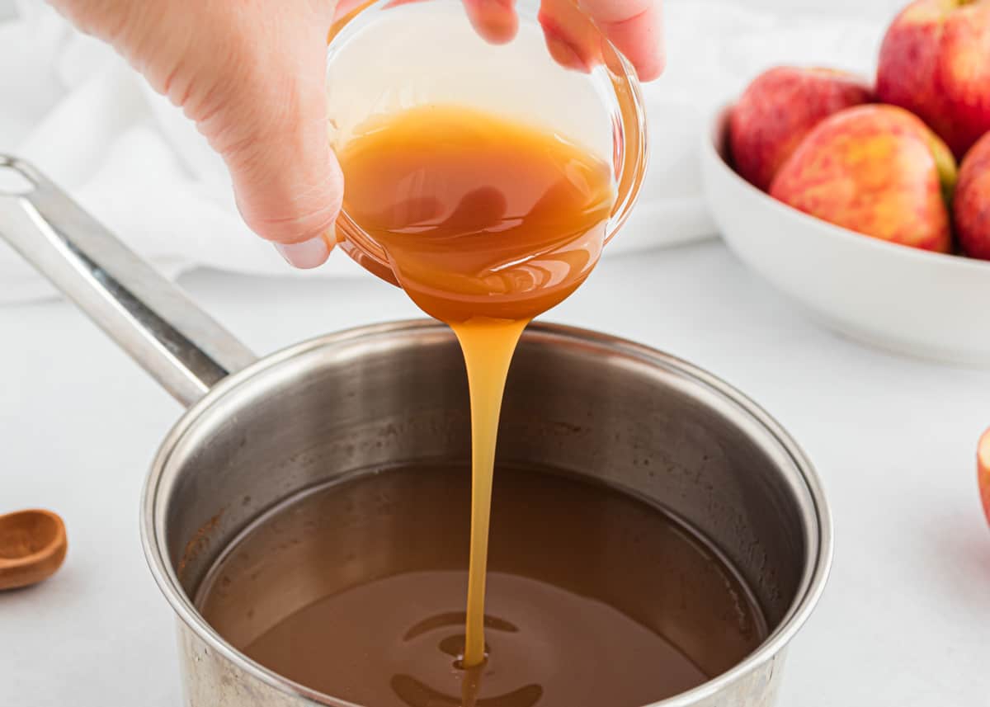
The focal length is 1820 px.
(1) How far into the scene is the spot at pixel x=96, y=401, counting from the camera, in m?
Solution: About 0.704 meters from the camera.
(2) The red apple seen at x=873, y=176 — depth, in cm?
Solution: It's roughly 73.3 centimeters from the lens.
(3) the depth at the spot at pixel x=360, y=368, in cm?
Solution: It's roughly 62.0 centimeters from the lens.
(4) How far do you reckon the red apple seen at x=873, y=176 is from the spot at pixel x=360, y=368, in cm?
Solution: approx 24.1 centimeters
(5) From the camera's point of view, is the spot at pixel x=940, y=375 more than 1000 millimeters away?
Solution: no
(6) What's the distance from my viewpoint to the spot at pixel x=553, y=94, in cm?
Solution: The depth is 58.2 centimeters.
